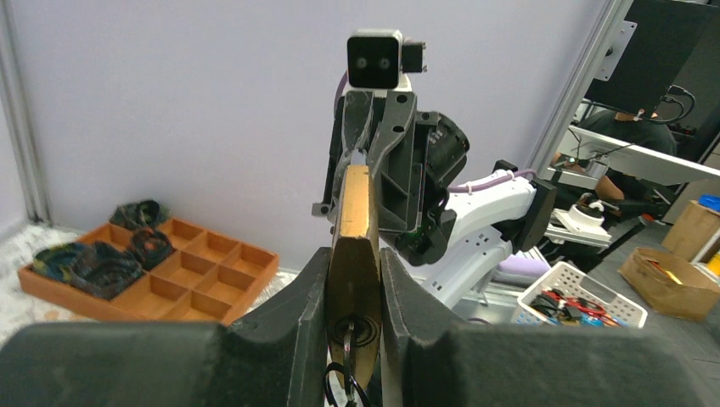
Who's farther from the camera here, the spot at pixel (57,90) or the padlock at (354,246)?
spot at pixel (57,90)
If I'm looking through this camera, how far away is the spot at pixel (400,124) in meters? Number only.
0.242
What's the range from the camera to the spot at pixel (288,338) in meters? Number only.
0.064
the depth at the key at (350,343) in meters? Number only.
0.112
